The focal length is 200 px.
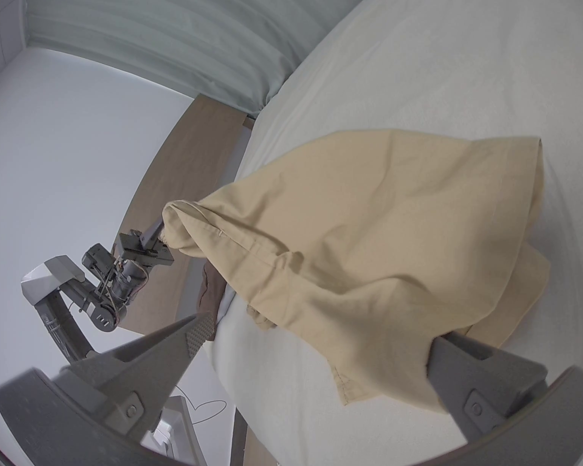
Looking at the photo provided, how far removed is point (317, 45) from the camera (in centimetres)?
75.1

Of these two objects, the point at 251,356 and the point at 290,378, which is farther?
the point at 251,356

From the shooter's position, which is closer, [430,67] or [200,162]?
[430,67]

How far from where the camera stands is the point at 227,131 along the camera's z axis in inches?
46.52

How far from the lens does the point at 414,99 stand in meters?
0.179

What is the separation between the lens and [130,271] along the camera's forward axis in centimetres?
29.0

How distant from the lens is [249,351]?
34.6 centimetres

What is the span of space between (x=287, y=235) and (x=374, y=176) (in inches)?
4.43

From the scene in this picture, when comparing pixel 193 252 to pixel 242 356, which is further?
pixel 242 356

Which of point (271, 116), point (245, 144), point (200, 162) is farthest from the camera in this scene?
point (245, 144)

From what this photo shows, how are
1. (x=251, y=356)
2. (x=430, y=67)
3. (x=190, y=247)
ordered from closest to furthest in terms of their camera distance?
1. (x=430, y=67)
2. (x=190, y=247)
3. (x=251, y=356)

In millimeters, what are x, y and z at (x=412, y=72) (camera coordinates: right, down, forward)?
(165, -219, 187)

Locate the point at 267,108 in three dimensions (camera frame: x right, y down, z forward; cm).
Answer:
(-16.7, -80.3, 111.9)

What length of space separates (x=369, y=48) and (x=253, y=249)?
1.565ft

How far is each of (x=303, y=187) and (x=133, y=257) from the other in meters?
0.309

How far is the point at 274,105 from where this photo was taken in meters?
0.941

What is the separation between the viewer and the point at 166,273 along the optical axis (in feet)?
2.819

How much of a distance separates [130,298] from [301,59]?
1308 mm

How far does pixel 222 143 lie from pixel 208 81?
1.596 feet

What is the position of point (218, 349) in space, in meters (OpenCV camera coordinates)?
(-0.210, 0.333, 0.503)

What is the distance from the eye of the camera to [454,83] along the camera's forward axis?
130mm

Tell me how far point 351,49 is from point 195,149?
1.007 m

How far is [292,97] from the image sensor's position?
69.6cm
